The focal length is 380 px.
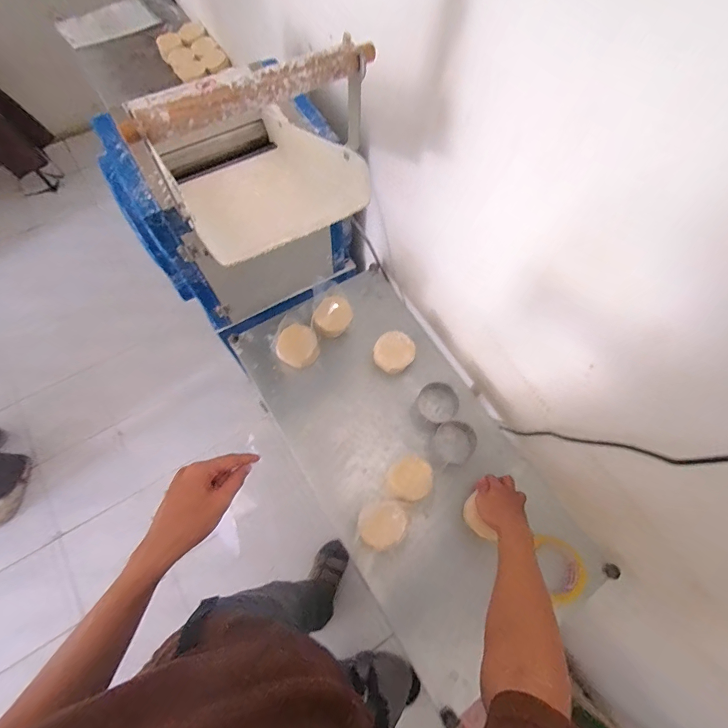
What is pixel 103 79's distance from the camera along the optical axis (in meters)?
1.204

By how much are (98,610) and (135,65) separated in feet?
5.236

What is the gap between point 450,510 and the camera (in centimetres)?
74.9

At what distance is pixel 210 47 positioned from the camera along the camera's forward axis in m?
1.216

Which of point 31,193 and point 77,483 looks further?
point 31,193

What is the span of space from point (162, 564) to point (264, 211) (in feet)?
1.641

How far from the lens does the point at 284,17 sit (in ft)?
2.703

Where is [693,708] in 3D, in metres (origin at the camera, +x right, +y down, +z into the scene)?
(0.592, 0.619, 0.675)

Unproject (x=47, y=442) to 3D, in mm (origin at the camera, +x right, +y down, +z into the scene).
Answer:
(-1338, 333, 1588)

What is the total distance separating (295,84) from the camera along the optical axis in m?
0.378

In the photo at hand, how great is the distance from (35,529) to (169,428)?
0.546 metres

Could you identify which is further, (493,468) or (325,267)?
(325,267)

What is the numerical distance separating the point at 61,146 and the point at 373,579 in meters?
2.523

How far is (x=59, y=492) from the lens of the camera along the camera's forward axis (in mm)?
1395

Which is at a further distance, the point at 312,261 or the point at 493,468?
the point at 312,261

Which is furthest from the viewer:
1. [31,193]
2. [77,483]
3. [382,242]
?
[31,193]

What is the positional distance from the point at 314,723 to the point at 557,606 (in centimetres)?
52.8

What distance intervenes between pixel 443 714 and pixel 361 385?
556 millimetres

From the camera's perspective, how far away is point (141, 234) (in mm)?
640

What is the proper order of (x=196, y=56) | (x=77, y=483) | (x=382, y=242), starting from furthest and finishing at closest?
(x=77, y=483), (x=196, y=56), (x=382, y=242)

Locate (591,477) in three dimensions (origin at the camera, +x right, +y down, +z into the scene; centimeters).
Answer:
(42.4, 21.2, 70.0)

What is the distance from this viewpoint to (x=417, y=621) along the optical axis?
66.8cm

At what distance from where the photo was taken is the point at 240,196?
648 millimetres
